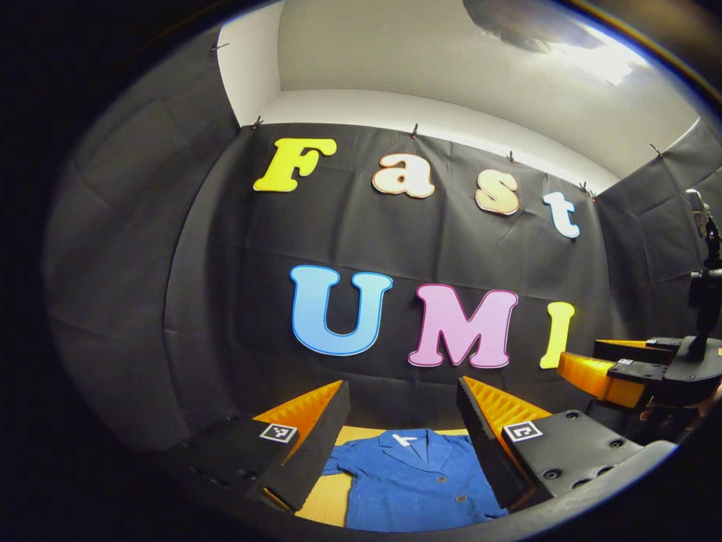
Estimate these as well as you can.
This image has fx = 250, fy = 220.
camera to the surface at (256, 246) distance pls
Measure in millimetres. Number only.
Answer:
759
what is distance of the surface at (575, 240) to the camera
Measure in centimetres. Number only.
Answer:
67.2
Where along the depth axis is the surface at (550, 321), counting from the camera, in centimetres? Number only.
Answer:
62.1
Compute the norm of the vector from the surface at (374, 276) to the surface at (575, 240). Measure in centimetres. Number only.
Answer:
83.1
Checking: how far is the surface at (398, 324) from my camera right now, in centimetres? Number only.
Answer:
68.2
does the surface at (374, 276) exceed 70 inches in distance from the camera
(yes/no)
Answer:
no
